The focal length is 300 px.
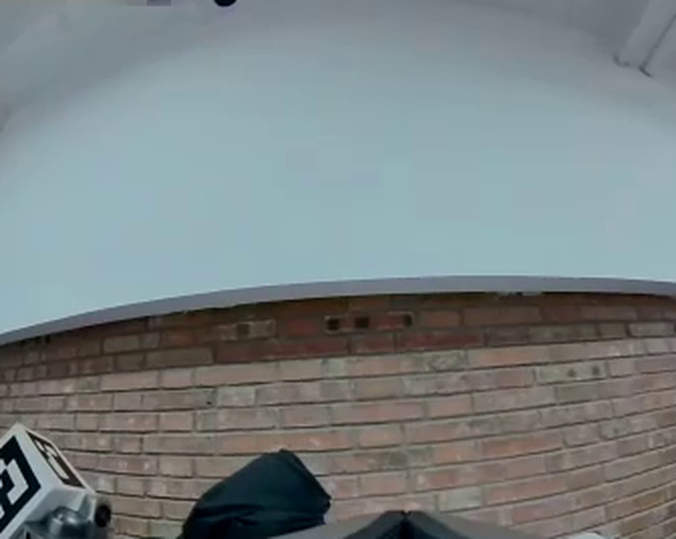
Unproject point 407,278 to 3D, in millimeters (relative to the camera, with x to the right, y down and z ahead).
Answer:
(151, 17, 665)

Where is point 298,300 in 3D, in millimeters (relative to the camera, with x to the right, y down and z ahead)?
(-104, 79, 815)

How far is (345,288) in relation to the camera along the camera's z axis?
0.705m

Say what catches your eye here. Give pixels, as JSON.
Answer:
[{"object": "umbrella", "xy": [252, 495]}]

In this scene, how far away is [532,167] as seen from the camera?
2.528ft

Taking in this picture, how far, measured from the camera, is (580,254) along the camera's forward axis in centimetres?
62.8

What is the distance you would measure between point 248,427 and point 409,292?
0.513 meters

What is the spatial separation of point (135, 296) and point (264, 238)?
36.8 centimetres

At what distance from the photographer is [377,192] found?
0.779 meters

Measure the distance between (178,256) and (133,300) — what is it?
0.524 feet

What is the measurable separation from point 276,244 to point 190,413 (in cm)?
48.1

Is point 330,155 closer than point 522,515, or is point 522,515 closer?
point 522,515

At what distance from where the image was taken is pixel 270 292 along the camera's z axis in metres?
0.727

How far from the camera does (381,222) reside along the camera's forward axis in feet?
2.410

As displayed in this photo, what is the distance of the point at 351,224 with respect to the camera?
0.743 metres

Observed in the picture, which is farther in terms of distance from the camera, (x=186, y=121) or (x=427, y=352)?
(x=186, y=121)

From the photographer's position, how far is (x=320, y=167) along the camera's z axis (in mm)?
841
